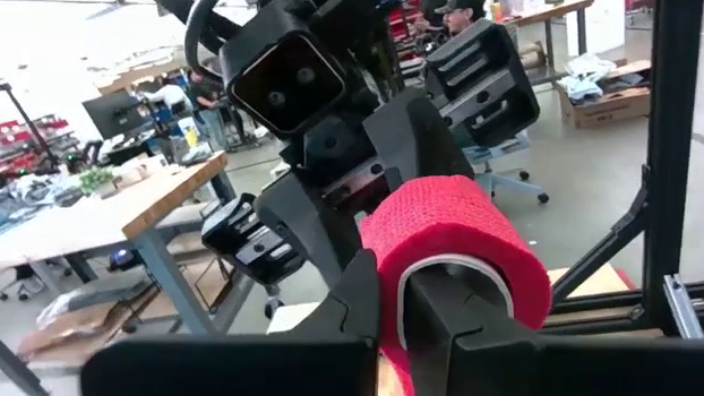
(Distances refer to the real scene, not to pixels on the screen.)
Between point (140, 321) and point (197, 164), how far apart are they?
816mm

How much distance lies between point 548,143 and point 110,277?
3419 mm

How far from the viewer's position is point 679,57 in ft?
1.377

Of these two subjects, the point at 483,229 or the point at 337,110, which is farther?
the point at 337,110

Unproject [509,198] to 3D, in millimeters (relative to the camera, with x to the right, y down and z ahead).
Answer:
(1115, 4, 2560)

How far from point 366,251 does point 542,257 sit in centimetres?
213.9

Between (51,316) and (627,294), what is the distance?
2.582 m

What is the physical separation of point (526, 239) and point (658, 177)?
1.762 meters

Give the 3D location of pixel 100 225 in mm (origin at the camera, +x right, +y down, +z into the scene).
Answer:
(-882, 97, 1287)

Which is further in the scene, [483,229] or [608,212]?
[608,212]

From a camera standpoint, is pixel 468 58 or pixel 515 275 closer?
pixel 515 275

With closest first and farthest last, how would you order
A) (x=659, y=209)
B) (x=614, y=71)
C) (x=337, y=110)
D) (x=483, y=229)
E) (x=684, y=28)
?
(x=483, y=229) → (x=337, y=110) → (x=684, y=28) → (x=659, y=209) → (x=614, y=71)

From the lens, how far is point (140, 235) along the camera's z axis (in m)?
1.293

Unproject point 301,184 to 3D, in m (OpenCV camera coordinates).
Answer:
(-0.024, -0.006, 0.174)

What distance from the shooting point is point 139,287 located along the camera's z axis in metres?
1.975

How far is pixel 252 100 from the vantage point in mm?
166

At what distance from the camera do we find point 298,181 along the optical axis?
174mm

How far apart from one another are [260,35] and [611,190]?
2709 millimetres

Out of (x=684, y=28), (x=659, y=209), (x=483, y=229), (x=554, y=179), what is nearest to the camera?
(x=483, y=229)

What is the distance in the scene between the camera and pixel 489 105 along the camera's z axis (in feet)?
0.600

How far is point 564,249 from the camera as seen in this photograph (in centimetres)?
195.5

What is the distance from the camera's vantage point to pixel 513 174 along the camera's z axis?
9.292 feet

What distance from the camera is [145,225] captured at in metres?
1.286
